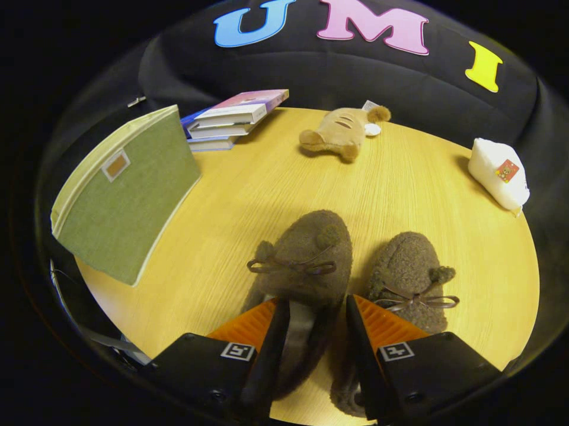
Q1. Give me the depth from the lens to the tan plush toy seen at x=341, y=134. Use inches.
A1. The tan plush toy seen at x=341, y=134 sits about 12.5in away.

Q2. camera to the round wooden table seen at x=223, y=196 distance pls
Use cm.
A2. Estimated at 32.0cm.

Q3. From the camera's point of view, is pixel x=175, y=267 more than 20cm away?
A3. Yes.

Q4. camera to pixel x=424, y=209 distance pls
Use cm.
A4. About 25.0cm.

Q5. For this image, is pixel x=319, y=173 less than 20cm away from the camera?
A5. No.

